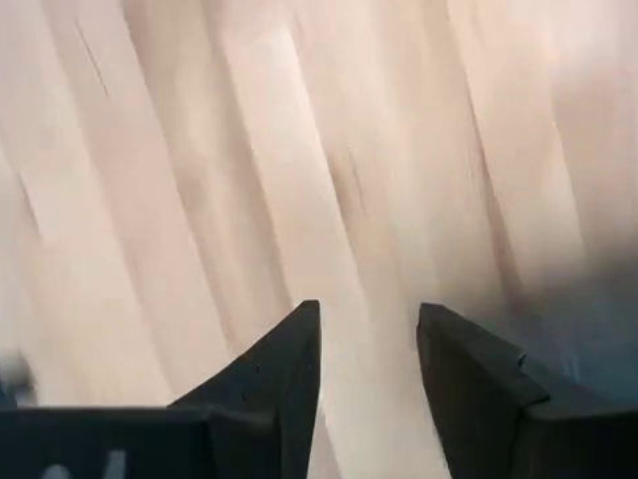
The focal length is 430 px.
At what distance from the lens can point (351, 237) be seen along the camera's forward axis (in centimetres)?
26.9

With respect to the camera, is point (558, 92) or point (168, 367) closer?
point (558, 92)

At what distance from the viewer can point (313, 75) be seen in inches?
10.10

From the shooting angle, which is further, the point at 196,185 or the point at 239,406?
the point at 196,185

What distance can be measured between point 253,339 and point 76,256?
0.404 feet

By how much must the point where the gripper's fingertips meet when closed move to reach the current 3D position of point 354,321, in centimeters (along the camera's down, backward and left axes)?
(3.3, -16.7, -0.8)

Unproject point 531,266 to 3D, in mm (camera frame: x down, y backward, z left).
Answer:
(17, -266, -134)

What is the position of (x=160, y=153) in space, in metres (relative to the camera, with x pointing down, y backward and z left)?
(-0.052, -0.266, 0.096)

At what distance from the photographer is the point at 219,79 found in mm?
259

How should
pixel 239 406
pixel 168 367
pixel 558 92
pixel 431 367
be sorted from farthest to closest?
pixel 168 367 → pixel 558 92 → pixel 431 367 → pixel 239 406

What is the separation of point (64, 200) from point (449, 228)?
24.0cm

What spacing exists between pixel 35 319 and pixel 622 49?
402 mm

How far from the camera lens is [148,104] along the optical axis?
0.262 m

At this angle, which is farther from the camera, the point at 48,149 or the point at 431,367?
the point at 48,149

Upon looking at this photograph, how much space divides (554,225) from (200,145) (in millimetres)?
225

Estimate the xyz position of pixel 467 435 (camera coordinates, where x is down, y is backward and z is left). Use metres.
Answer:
(0.035, -0.076, -0.027)

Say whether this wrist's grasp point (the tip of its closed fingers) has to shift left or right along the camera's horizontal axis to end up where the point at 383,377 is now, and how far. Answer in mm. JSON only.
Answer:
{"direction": "right", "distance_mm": 27}

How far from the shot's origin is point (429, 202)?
0.865 feet

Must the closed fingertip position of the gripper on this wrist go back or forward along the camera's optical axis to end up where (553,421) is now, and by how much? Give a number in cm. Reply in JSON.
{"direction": "back", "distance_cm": 5.6}

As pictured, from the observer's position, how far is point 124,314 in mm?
281

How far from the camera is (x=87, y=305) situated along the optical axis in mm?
281

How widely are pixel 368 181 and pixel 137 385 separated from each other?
201 millimetres

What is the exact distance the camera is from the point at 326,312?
275mm

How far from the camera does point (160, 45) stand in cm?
25.7

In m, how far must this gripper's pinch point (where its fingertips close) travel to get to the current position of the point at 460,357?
0.033

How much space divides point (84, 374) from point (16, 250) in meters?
0.090

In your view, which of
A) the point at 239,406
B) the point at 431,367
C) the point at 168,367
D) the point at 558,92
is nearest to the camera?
the point at 239,406
